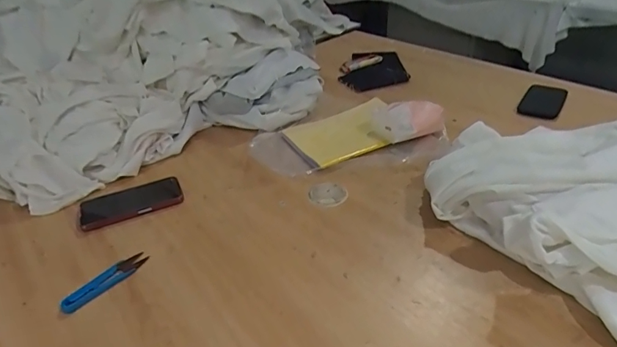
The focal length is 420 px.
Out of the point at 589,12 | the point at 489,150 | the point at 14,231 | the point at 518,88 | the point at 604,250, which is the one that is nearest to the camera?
the point at 604,250

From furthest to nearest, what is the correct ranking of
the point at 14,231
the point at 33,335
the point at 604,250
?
the point at 14,231
the point at 33,335
the point at 604,250

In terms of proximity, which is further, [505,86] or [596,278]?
[505,86]

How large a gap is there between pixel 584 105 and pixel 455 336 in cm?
64.5

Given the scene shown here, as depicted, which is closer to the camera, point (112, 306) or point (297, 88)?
point (112, 306)

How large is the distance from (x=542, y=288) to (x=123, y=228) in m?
0.601

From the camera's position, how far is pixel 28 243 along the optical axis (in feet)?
2.137

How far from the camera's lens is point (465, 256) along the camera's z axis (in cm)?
56.5

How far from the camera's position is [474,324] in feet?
1.570

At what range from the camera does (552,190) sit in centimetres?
53.9

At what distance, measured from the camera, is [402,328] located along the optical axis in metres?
0.483

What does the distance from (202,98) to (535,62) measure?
1.342 m

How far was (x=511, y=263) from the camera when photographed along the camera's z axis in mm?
546

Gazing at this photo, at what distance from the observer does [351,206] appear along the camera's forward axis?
2.190 ft

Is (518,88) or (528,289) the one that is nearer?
(528,289)

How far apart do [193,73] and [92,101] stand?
7.83 inches

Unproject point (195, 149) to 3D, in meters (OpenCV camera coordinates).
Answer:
(-0.228, -0.049, 0.840)

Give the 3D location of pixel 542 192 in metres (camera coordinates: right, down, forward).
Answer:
(0.304, 0.025, 0.540)

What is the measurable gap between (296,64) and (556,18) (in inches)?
43.80

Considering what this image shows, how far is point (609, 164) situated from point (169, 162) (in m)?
0.719

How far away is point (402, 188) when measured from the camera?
2.254ft

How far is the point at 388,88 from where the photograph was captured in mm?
1006

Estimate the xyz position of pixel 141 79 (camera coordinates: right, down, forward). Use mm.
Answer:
(-350, -196, 871)
